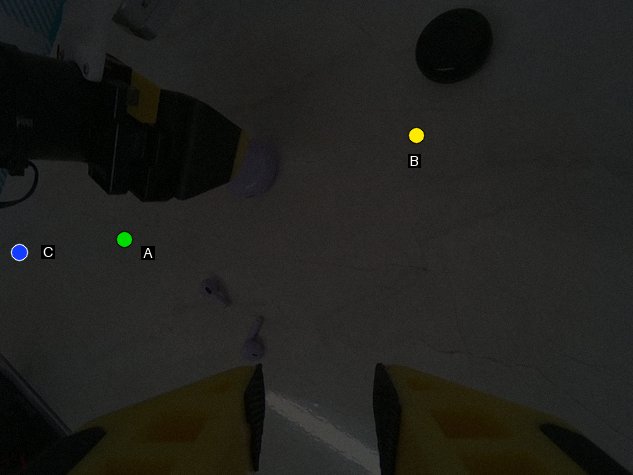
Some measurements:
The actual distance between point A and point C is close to 220mm.
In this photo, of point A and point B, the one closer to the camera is point B.
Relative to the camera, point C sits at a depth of 519mm.
